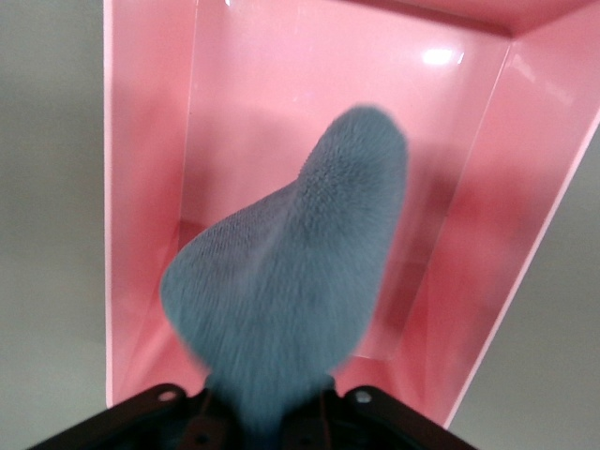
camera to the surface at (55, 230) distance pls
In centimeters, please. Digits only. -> 31.5
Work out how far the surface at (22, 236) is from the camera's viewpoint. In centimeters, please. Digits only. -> 31.8
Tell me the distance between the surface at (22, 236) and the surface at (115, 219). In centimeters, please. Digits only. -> 18.0
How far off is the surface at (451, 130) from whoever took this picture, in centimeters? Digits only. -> 27.8
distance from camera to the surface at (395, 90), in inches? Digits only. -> 10.5
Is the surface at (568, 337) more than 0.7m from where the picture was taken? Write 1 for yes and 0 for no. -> 0
